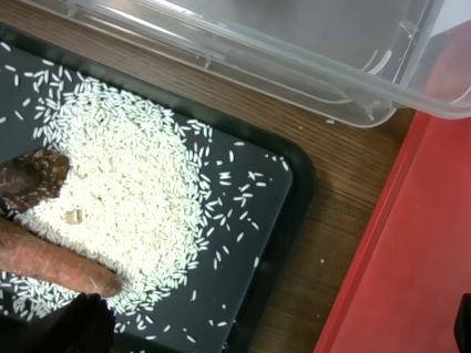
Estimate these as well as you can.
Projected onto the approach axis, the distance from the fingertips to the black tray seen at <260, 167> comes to 13 centimeters.
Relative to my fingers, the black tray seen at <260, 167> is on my left.
